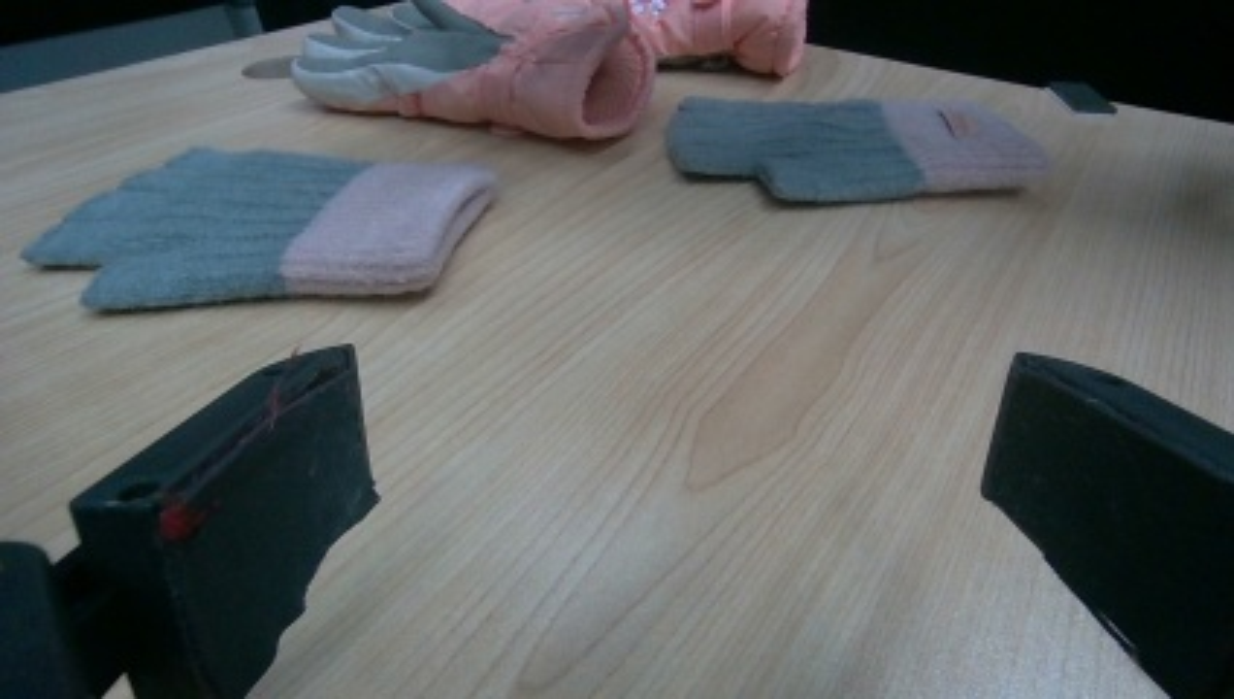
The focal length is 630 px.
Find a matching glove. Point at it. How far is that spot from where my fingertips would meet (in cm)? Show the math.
Where the fingertips would meet: pixel (670, 392), depth ≈ 11.4 cm
Matching glove: pixel (228, 225), depth ≈ 23.2 cm
Forward = object depth − fingertip depth = 23.2 − 11.4 = 11.8 cm
Right of the fingertips ≈ -15.3 cm
Down from the fingertips ≈ -5.3 cm
Distance = √(forward² + right² + down²) = √(11.8² + (-15.3)² + (-5.3)²) = 20.0 cm
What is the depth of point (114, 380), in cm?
18.4
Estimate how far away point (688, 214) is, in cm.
25.8
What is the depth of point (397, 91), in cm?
31.9
